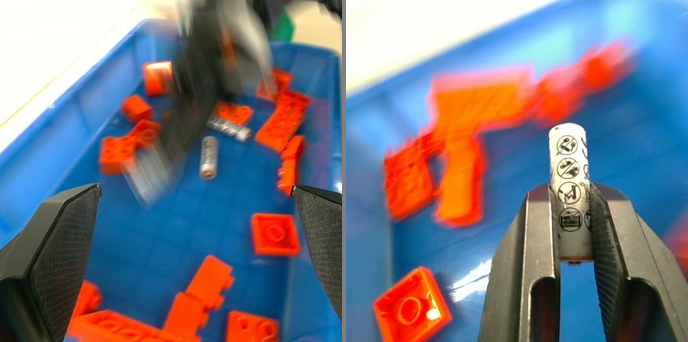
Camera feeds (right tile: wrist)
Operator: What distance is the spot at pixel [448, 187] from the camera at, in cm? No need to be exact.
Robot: 20cm
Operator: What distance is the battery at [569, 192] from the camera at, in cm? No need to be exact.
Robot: 9cm
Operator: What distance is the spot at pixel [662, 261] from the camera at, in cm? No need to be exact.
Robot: 6cm
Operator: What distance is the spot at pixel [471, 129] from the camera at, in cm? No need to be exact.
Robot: 21cm
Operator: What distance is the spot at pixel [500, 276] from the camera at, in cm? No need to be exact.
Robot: 6cm
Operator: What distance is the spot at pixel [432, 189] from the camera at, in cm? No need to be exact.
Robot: 21cm
